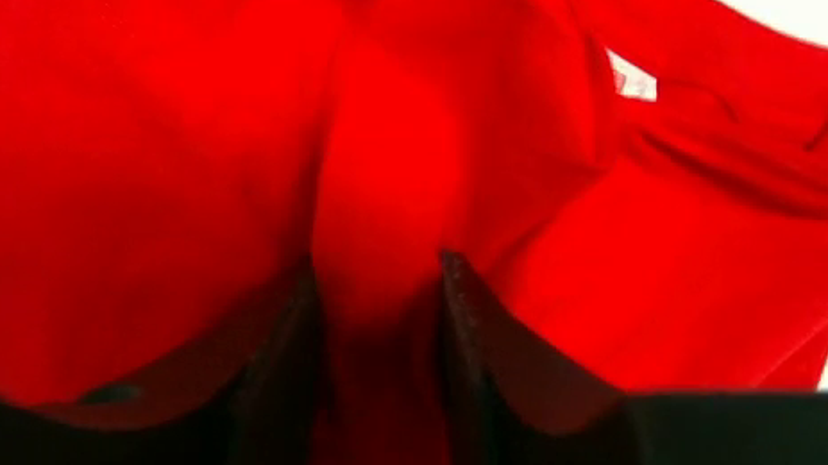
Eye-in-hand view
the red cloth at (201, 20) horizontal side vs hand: Left.
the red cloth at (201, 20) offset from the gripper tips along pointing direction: 4 centimeters.
